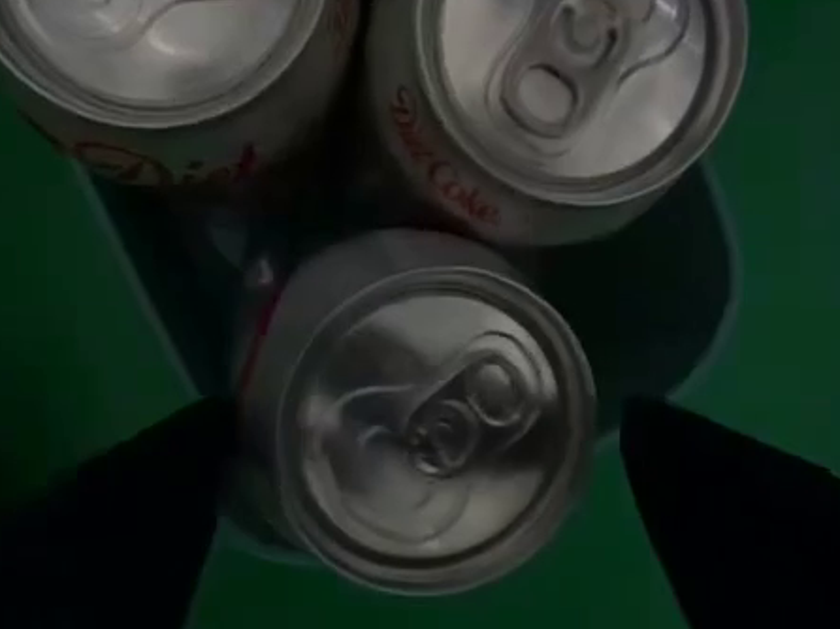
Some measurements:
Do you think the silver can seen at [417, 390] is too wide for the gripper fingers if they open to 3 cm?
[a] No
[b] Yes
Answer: b
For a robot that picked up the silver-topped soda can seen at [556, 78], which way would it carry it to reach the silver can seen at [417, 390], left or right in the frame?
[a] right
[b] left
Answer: b
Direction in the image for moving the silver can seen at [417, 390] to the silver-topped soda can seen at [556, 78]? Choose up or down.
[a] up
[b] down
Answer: a
